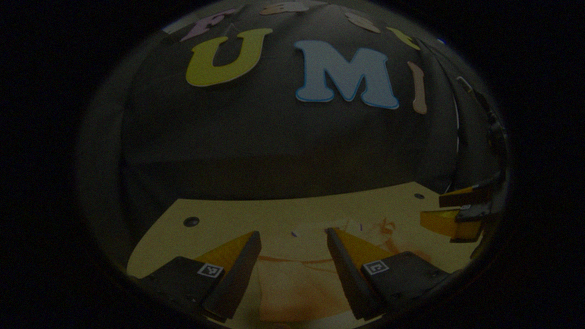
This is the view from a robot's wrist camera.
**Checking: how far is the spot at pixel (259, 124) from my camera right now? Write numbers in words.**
forty-three centimetres

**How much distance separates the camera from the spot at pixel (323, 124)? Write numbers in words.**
forty-five centimetres

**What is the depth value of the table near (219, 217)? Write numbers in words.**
thirty-nine centimetres

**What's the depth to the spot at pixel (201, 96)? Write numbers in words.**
thirty-seven centimetres

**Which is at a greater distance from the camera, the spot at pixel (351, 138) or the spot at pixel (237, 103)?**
the spot at pixel (351, 138)

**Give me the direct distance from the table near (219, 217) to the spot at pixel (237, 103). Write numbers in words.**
forty-one centimetres

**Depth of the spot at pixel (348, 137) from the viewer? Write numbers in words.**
forty-seven centimetres

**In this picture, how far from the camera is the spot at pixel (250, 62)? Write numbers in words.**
thirty-six centimetres

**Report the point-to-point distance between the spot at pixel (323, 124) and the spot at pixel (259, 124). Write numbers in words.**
twenty-one centimetres

